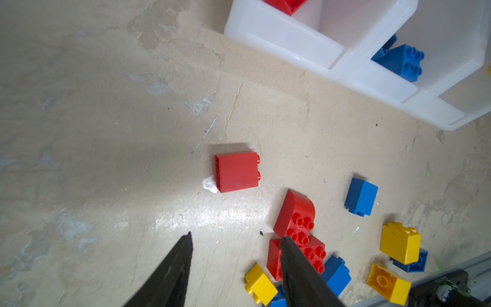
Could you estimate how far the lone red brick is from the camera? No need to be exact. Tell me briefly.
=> Close to 6 inches.
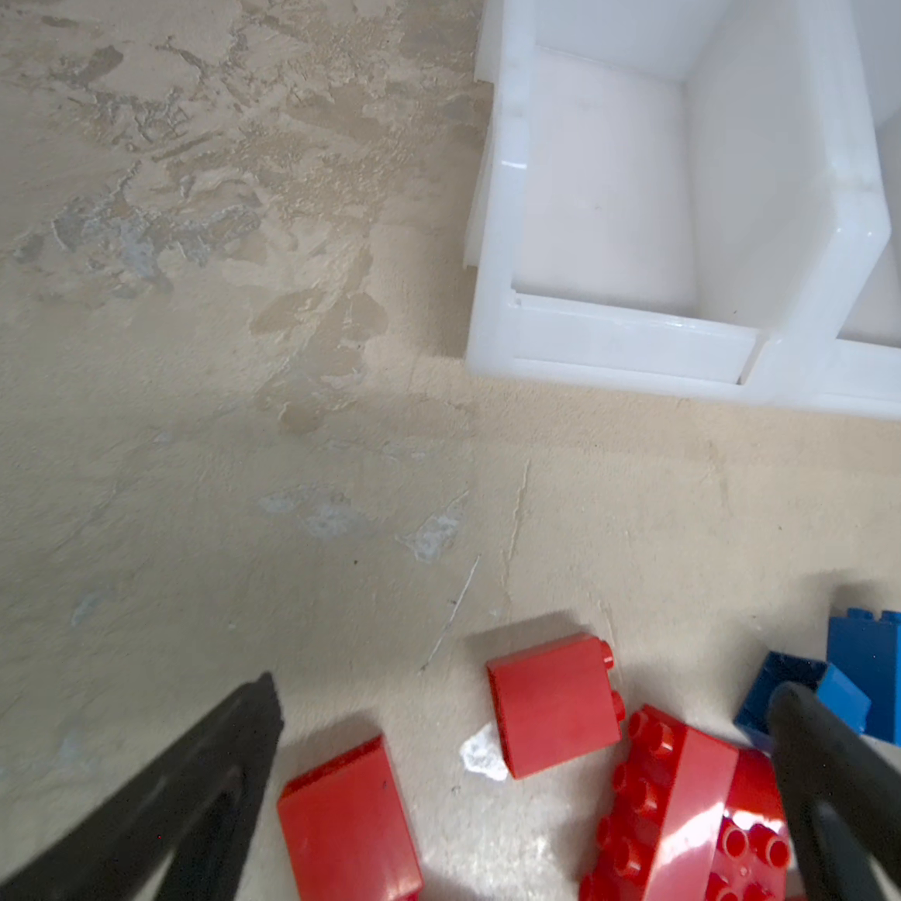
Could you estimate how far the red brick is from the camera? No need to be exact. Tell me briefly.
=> Close to 7 inches.
